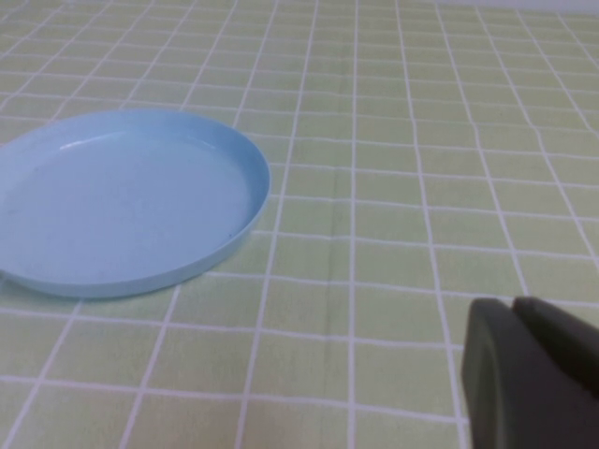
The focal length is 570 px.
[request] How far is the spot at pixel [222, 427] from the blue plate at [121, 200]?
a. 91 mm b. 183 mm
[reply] b
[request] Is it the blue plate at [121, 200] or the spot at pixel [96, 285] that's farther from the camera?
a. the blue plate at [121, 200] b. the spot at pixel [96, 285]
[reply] a
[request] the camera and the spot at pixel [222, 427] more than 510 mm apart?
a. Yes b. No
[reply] b
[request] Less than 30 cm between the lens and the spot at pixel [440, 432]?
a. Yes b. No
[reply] a
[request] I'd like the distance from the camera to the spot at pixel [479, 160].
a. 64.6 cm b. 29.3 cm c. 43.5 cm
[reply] c
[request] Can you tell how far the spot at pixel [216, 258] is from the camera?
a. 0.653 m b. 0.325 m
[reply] b
